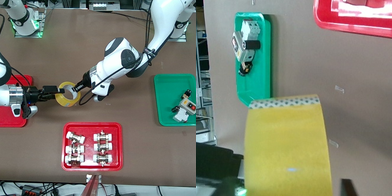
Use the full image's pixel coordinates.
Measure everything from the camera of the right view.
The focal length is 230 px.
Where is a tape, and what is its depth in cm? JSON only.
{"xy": [287, 163], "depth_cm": 14.4}
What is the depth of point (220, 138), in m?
1.47
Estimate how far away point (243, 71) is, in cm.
85.6
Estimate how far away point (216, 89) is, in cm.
136.4
